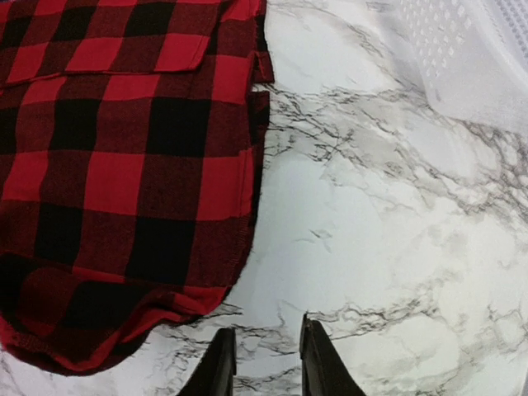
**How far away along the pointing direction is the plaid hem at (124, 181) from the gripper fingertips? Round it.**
0.09 m

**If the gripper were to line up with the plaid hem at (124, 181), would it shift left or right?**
Left

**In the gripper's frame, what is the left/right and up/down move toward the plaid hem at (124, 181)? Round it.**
Left 0.08 m, up 0.02 m

